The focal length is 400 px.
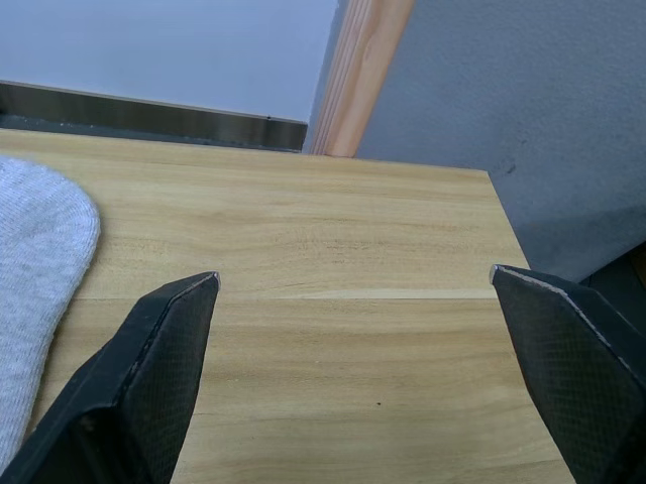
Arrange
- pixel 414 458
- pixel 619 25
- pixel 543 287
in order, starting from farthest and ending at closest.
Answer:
1. pixel 619 25
2. pixel 414 458
3. pixel 543 287

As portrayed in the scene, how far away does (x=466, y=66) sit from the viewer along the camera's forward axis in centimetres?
52.7

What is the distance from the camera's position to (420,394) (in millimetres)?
158

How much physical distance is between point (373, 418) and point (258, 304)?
0.212 feet

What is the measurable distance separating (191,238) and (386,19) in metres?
0.148

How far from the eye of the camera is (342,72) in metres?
0.234

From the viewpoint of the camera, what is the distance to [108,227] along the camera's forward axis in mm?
173

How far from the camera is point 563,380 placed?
2.96 inches

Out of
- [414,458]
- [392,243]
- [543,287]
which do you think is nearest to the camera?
[543,287]

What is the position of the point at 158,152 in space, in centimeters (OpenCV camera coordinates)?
(-8.6, -4.5, 20.5)

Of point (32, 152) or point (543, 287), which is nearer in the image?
point (543, 287)

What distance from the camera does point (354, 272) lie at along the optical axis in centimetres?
18.7

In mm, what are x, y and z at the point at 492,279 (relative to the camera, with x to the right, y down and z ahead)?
(46, 11, 105)

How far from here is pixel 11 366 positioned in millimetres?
128

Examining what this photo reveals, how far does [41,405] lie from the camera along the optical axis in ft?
0.423

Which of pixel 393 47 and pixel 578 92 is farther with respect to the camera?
pixel 578 92

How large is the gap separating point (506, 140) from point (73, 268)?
2.004 ft

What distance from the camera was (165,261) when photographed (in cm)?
17.0

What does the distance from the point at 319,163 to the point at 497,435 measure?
159 mm

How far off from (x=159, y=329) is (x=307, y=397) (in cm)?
9.3

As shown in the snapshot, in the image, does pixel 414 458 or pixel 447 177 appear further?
pixel 447 177

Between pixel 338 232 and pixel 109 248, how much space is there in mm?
105

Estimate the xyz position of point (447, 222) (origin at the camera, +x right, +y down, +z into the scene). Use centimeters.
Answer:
(7.1, -0.9, 22.3)
